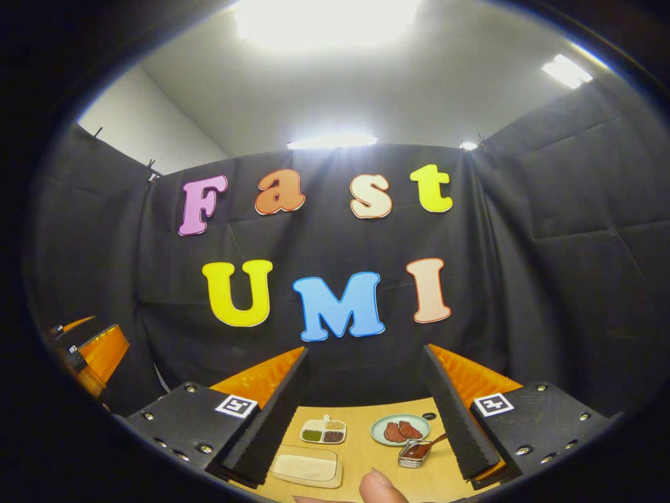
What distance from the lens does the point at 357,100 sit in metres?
1.924

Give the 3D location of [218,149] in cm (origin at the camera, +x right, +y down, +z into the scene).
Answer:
(-163.9, -153.4, 246.0)

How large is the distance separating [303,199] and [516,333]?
3.632 feet

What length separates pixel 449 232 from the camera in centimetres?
90.8

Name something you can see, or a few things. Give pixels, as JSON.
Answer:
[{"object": "rice tray", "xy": [306, 466]}]

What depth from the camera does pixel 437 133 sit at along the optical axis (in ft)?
7.559

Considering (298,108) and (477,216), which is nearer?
(477,216)

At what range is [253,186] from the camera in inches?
37.67

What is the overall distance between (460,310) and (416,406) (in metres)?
0.506

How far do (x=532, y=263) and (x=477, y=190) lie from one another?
0.501 metres

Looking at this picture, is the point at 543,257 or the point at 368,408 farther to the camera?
the point at 368,408

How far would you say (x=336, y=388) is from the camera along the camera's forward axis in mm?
786

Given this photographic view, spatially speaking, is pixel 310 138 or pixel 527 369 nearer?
pixel 527 369

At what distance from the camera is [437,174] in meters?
0.973

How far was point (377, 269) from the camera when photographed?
34.87 inches

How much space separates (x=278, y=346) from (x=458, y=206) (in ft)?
3.496

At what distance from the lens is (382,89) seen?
67.41 inches

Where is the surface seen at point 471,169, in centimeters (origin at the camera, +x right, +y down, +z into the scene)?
(69.5, -50.0, 94.9)
